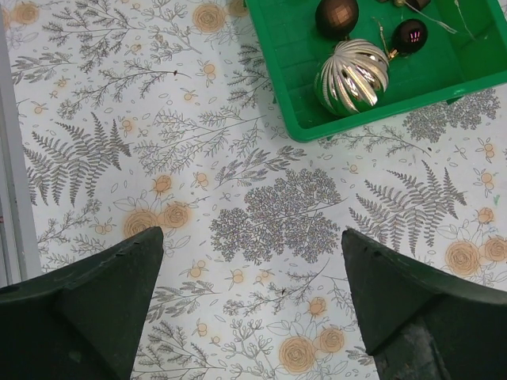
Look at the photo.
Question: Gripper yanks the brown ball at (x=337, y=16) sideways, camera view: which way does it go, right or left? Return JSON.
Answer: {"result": "left"}

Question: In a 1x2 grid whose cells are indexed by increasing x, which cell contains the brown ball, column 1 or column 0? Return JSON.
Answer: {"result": "column 1"}

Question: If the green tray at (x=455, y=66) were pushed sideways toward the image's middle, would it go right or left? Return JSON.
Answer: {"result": "left"}

